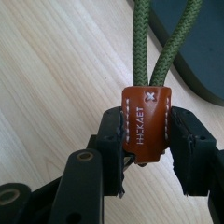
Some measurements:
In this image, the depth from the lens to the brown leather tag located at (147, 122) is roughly 9 centimeters.
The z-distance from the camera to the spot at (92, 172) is 6 centimeters.
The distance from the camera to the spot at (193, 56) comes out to 23 centimeters.
